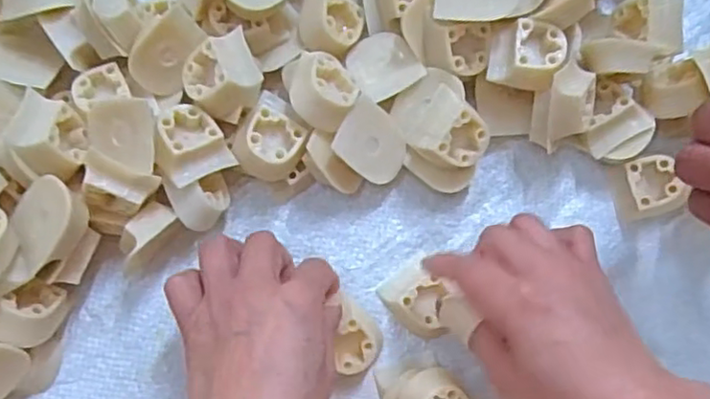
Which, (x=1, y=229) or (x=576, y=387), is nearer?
(x=576, y=387)

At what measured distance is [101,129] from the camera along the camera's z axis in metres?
0.35

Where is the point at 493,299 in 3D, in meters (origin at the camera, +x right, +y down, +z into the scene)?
(0.063, 0.046, 0.287)

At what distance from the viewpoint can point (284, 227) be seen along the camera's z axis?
386mm

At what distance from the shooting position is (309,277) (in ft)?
1.00

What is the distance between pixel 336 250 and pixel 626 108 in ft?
0.62

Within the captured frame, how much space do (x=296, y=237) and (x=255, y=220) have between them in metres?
0.03

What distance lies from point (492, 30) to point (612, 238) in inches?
5.88

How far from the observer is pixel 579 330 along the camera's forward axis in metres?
0.27

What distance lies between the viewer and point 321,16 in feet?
1.24

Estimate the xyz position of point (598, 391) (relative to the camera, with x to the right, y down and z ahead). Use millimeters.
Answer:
(103, 82, 265)

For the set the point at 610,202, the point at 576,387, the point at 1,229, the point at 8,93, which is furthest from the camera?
the point at 610,202

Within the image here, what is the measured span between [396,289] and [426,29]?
0.506 feet

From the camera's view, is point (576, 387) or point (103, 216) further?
point (103, 216)

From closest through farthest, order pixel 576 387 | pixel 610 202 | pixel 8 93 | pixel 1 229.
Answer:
pixel 576 387 < pixel 1 229 < pixel 8 93 < pixel 610 202

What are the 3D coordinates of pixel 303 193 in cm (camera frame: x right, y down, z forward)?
(-3.2, -0.3, 38.9)

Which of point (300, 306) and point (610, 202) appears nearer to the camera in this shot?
point (300, 306)

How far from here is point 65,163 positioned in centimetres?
33.9

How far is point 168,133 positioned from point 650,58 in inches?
10.72

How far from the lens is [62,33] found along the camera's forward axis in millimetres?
361

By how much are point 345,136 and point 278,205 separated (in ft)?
0.21

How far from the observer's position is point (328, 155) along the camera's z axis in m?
0.36

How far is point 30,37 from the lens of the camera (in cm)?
38.7
